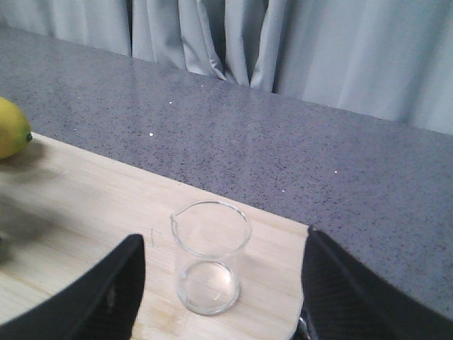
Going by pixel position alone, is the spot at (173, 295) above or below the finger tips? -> Below
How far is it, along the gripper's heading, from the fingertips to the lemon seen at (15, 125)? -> Roughly 22.2 centimeters
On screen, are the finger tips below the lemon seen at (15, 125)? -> Yes
